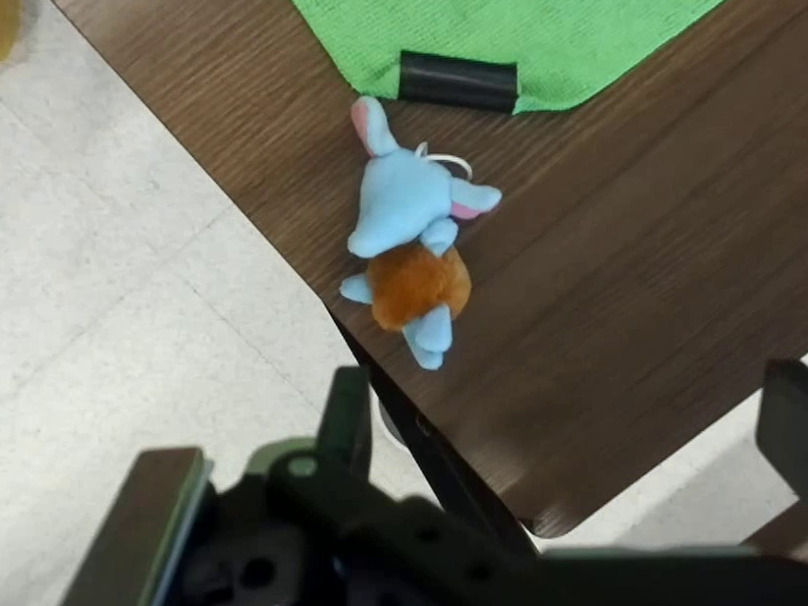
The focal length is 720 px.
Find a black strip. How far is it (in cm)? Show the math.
Pixel: (440, 81)
Edges: (399, 75), (516, 89)
Apparent size = √((516 − 399)² + (89 − 75)²) = 118 px
Actual size ≈ 4.9 cm
Distance from the camera = focal length × actual size ÷ apparent size = 720 × 4.9 ÷ 118 = 29.9 cm
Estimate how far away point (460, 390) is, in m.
0.36
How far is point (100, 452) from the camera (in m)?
1.08
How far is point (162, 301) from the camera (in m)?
1.03
